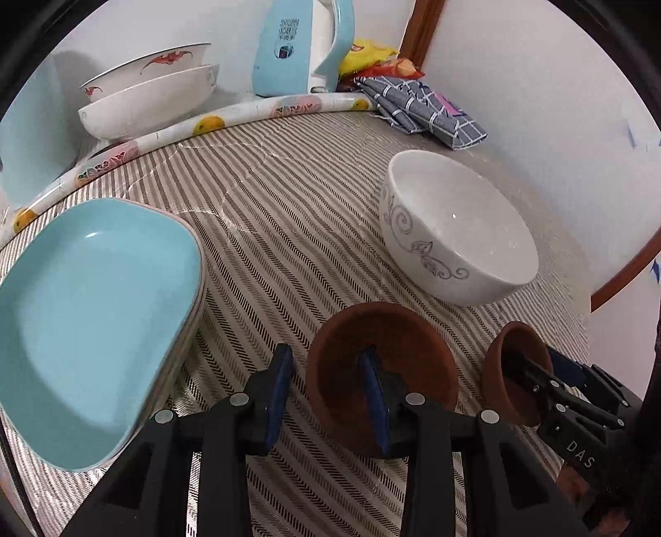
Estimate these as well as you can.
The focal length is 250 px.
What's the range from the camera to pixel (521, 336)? 0.133 m, roughly.
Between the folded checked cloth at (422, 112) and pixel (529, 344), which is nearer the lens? Pixel (529, 344) sits closer.
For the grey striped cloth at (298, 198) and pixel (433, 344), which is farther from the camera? I think the grey striped cloth at (298, 198).
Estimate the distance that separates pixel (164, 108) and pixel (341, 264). Looks like 0.245 m.
